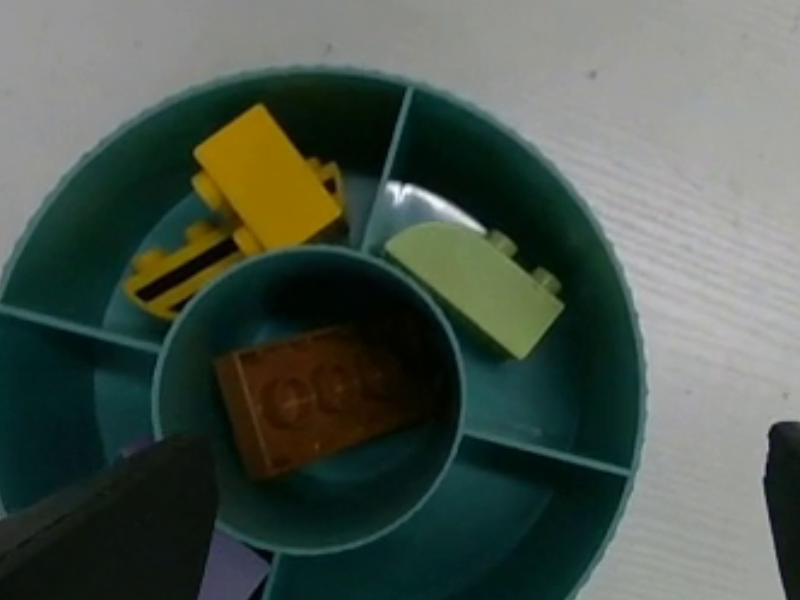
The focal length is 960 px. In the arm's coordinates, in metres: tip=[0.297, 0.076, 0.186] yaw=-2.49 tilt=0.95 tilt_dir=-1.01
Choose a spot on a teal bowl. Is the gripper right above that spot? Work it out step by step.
Teal bowl: at (430, 545)
Spot straight below the gripper: (471, 436)
Error right in the picture ≈ -0.006 m
Error up in the picture ≈ -0.037 m
Picture right, in the arm's axes = (cos(yaw), sin(yaw)) = (cos(-2.49), sin(-2.49)) = (-0.795, -0.606)
Picture up, in the arm's axes = (-sin(yaw), cos(yaw)) = (0.606, -0.795)
Move = error right × picture right + error up × picture up = -0.006 × (-0.795, -0.606) + (-0.037) × (0.606, -0.795) = (-0.018, 0.033) m
Goal = tip + move = (0.297, 0.076) + (-0.018, 0.033) = (0.279, 0.109) m
Distance to move = √((-0.018)² + 0.033²) = 0.038 m
Lined up (within 0.02 m)? 0.038 ≥ 0.02, so no
